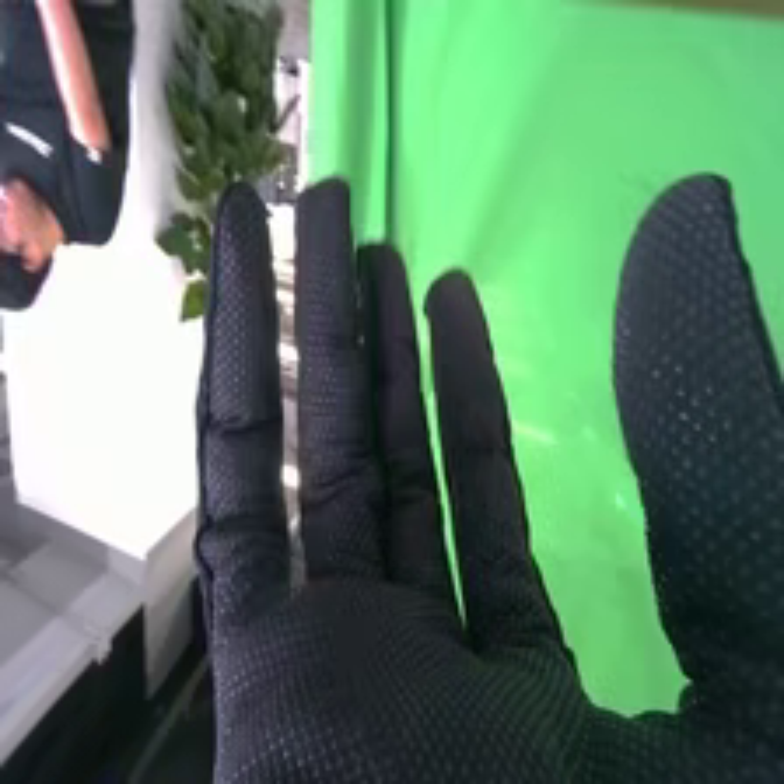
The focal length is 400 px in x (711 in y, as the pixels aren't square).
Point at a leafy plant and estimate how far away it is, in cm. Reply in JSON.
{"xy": [225, 120], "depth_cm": 248.0}
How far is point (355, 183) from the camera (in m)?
1.28
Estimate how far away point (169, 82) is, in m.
2.48
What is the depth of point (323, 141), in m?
1.26
